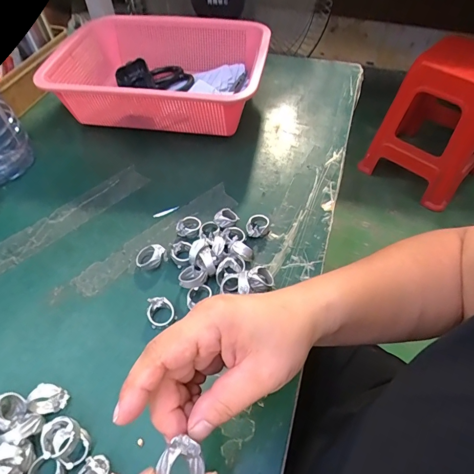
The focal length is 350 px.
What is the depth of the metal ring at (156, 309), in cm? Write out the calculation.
Opposite edges: (160, 296), (160, 328)
Physical size ~ 3.0 cm
Size in pixels = 328 - 296 = 32 px
Depth = focal length * physical size / size in pixels = 350 * 3.0 / 32 = 32.8 cm
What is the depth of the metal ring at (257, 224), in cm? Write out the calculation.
Opposite edges: (257, 214), (257, 238)
Physical size ~ 2.7 cm
Size in pixels = 238 - 214 = 24 px
Depth = focal length * physical size / size in pixels = 350 * 2.7 / 24 = 39.4 cm
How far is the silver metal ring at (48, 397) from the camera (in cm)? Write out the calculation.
Opposite edges: (26, 399), (69, 399)
Physical size ~ 3.5 cm
Size in pixels = 69 - 26 = 43 px
Depth = focal length * physical size / size in pixels = 350 * 3.5 / 43 = 28.5 cm
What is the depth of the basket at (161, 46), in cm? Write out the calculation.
Opposite edges: (36, 70), (258, 88)
Physical size ~ 33.8 cm
Size in pixels = sqrt((258 - 36)**2 + (88 - 70)**2) = 223 px
Depth = focal length * physical size / size in pixels = 350 * 33.8 / 223 = 53.0 cm
